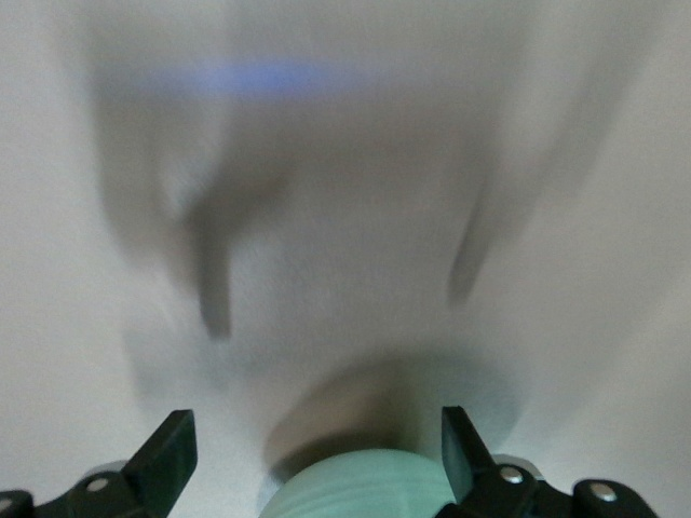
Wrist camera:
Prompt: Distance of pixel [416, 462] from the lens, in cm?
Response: It's about 19.3 centimeters away.

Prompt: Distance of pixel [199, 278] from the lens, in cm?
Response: It's about 15.0 centimeters away.

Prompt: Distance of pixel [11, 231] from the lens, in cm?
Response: It's about 13.1 centimeters away.

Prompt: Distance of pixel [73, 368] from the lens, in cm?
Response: It's about 16.6 centimeters away.

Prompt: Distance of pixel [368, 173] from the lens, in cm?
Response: It's about 13.5 centimeters away.

